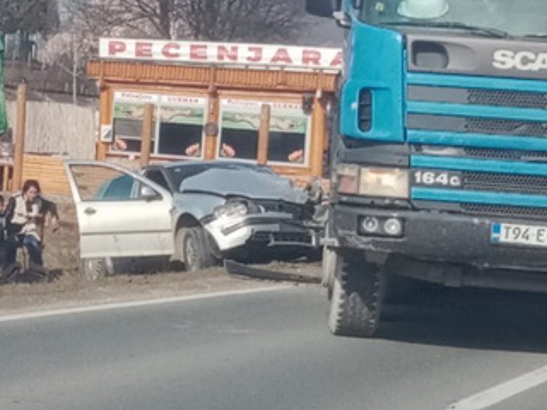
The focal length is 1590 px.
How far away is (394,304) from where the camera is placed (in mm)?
14702

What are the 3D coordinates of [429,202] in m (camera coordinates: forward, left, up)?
(10.50, -1.02, 0.02)

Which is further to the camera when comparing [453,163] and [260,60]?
[260,60]

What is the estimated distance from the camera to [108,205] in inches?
706

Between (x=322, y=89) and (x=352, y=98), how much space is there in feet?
75.5

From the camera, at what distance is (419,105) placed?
1035 centimetres

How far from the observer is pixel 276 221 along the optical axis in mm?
17812

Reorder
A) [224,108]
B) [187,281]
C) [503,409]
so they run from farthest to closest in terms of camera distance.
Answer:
[224,108] → [187,281] → [503,409]

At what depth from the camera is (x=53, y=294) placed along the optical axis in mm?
14450

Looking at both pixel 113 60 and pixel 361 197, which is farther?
pixel 113 60

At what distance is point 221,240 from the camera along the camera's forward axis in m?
17.8

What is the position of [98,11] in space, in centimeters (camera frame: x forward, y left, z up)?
(5925, 655, 726)

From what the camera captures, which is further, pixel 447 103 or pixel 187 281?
pixel 187 281

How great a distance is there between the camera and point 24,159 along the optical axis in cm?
3120

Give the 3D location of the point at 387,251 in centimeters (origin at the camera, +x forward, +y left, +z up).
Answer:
(1052, -74, -31)

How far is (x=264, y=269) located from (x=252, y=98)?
16.8 m

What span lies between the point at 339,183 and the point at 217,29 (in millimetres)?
48871

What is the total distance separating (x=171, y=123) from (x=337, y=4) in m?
23.0

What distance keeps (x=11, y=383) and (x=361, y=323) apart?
3.37 m

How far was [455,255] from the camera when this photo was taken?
10.5 m

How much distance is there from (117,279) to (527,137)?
7149mm

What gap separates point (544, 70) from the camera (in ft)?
33.7

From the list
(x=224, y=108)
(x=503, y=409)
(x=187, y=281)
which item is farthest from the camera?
(x=224, y=108)
